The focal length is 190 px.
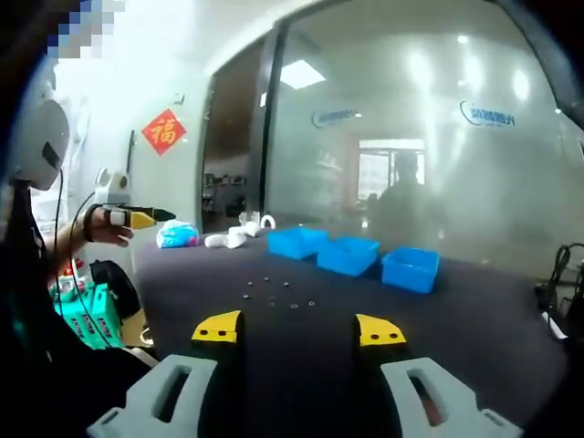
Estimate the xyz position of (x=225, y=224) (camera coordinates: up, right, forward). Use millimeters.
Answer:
(2, -615, 1479)

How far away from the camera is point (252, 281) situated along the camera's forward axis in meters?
0.352

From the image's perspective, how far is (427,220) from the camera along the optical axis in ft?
1.841

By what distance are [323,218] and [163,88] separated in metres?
1.846

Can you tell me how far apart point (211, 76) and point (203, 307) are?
2.142 metres

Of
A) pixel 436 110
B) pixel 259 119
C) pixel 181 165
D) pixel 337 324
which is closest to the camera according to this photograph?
pixel 337 324

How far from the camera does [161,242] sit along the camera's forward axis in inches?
18.96

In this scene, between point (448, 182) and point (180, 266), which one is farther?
point (448, 182)

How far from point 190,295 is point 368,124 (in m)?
0.768

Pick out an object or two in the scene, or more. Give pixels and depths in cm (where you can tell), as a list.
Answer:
- loose hardware (286,284): 35.0 cm
- green crate (82,315)

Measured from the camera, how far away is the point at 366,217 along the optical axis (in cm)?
70.4

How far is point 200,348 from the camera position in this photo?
64mm

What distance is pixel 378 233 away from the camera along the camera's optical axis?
68.2cm

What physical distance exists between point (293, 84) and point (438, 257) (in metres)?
1.015

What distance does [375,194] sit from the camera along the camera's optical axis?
26.44 inches

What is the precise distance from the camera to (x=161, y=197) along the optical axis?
1334 millimetres

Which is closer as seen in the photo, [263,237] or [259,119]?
[263,237]

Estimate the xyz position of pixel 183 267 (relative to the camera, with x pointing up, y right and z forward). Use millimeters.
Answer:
(-99, -268, 372)
